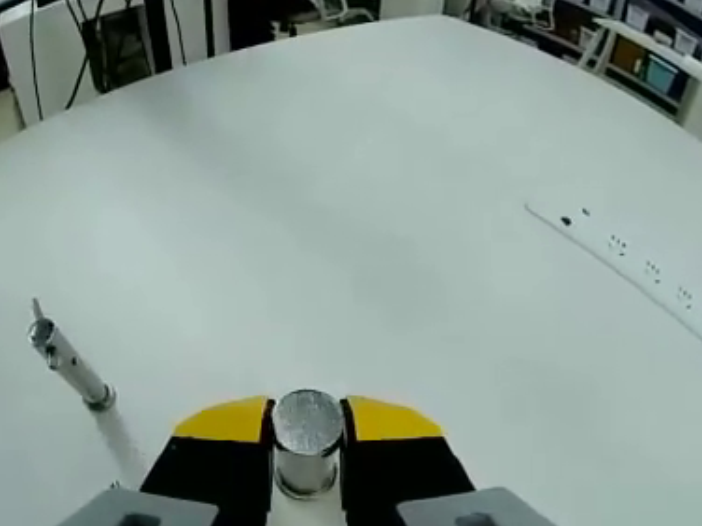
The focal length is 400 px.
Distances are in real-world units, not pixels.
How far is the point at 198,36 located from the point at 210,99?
1649 millimetres

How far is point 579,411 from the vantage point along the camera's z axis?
0.618 ft

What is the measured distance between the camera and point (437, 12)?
9.285 ft

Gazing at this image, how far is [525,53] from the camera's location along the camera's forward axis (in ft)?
2.213

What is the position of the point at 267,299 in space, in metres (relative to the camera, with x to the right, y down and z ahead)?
(-0.046, 0.021, 0.219)

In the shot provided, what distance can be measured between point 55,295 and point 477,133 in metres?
0.401

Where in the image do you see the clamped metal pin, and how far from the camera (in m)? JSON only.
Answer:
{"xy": [310, 442], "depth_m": 0.097}

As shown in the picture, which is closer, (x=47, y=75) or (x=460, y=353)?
(x=460, y=353)

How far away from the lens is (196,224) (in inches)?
9.92

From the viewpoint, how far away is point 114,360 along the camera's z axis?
177mm

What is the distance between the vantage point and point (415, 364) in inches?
7.98

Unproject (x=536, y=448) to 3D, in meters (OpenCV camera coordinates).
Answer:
(0.100, 0.097, 0.174)

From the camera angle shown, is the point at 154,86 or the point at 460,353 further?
the point at 154,86

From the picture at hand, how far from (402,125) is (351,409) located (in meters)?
0.322

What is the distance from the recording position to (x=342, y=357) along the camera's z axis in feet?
0.660

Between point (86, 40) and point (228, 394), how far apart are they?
1.948m

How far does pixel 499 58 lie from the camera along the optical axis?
605mm

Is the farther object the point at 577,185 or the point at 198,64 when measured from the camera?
the point at 198,64
